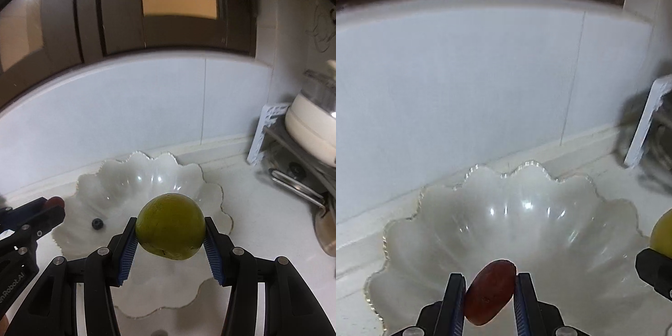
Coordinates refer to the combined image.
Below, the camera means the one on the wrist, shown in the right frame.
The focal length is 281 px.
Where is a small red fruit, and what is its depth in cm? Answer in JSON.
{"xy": [490, 297], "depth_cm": 11.1}
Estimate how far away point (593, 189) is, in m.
0.31
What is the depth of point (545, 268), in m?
0.30
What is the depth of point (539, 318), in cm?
8.6
